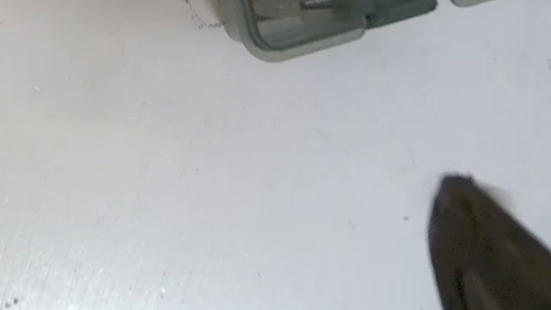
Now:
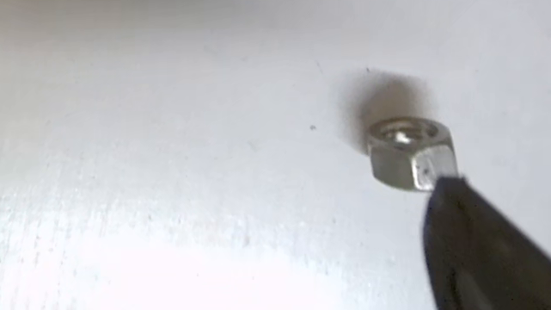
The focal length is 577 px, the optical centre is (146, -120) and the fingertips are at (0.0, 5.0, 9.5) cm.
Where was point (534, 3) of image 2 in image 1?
out of view
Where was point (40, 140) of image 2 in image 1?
[177, 189]
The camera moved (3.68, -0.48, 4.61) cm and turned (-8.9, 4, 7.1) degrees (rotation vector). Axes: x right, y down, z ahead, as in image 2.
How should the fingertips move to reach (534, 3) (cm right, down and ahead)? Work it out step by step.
Match in image 1: out of view, so can't triangulate
Depth ≈ 19.7 cm
Right of the camera ≈ 13.3 cm
Down from the camera ≈ 3.9 cm
From the fingertips = (right, down, depth) − fingertips = (13.3, 3.9, 19.7) − (0.0, 5.0, 9.5) = (13.3, -1.1, 10.2) cm
Between the fingers? no
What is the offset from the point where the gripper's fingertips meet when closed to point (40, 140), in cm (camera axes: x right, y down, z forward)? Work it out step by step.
Match in image 1: (177, 189)
Lens distortion: small
With the camera's turn undone = (177, 189) rotated by (8.9, -4, -7.1) degrees = (166, 78)
Disparity in x = 166 − 40 = 126 px
Pixels from centre = 166 − 146 = 20 px
Depth = (focal length × move right − pixels from centre × move ahead) ÷ disparity = (577 × 3.68 − 20 × 4.61) ÷ 126 = (2123.36 − 92.2) ÷ 126 = 2031.16 ÷ 126 = 16.1 cm
Right of the camera ≈ -2.9 cm
Down from the camera ≈ 6.8 cm
From the fingertips = (right, down, depth) − fingertips = (-2.9, 6.8, 16.1) − (0.0, 5.0, 9.5) = (-2.9, 1.8, 6.6) cm
Between the fingers? no
